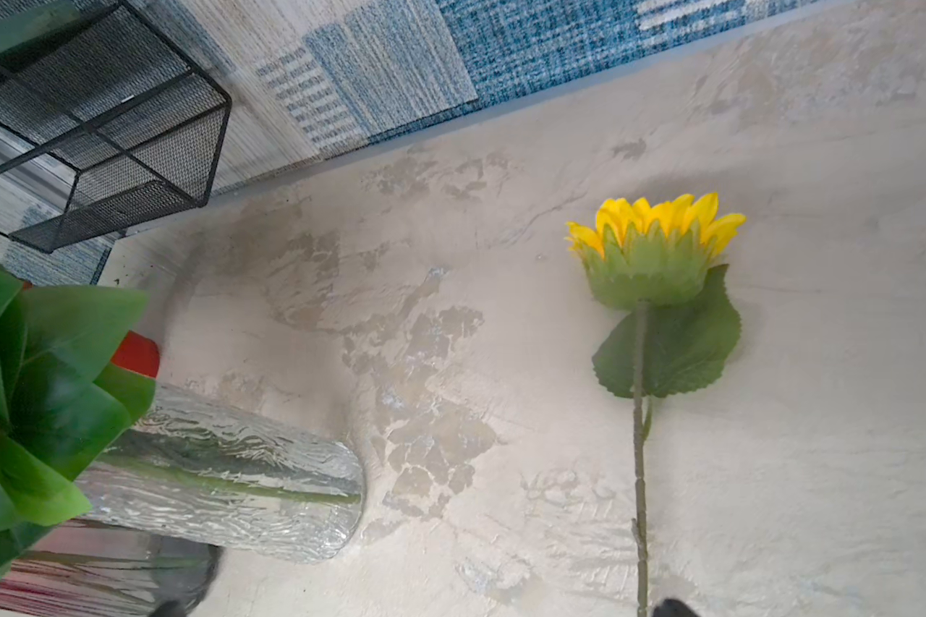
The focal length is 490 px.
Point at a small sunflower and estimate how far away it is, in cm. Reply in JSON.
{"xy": [652, 249], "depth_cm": 25.2}
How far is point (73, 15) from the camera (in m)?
0.429
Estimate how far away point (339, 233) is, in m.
0.478
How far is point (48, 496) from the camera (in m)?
0.181
